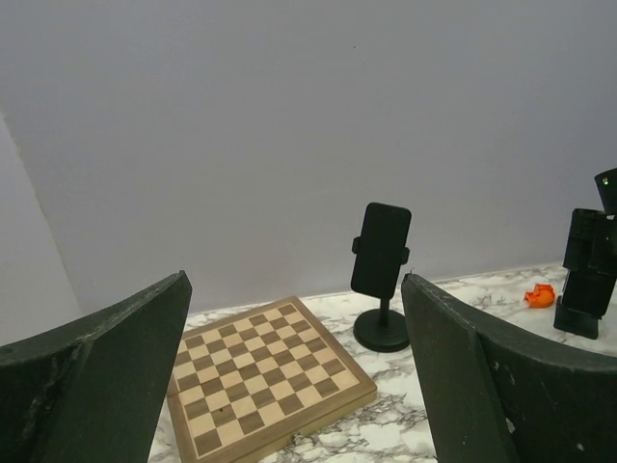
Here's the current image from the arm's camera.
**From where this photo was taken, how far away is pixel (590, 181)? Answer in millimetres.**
The z-distance from the camera to pixel (590, 181) is 848 millimetres.

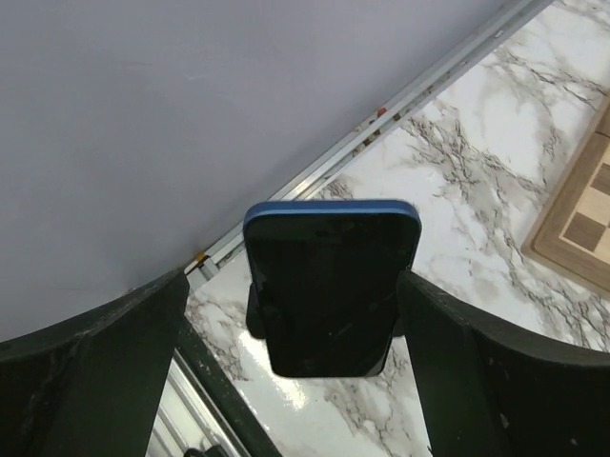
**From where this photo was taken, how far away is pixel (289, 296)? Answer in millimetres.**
The z-distance from the camera to pixel (289, 296) is 169 millimetres.

